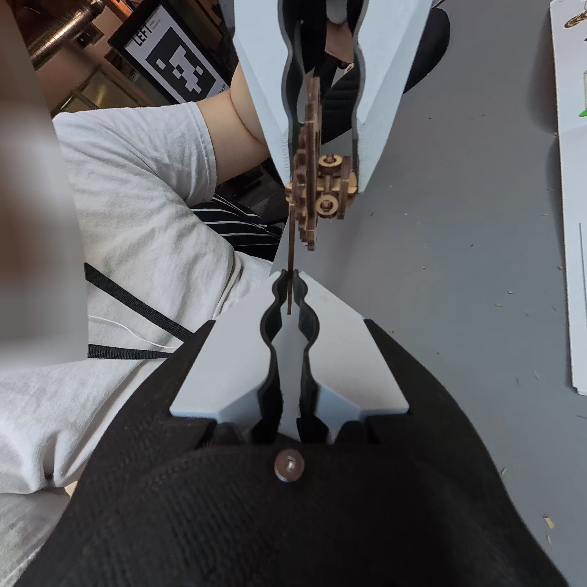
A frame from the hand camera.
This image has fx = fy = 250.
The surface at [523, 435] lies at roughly eleven centimetres from the camera.
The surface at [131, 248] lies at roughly twenty-nine centimetres from the camera.
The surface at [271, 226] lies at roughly eighty-one centimetres from the camera.
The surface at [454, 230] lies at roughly seventeen centimetres from the camera.
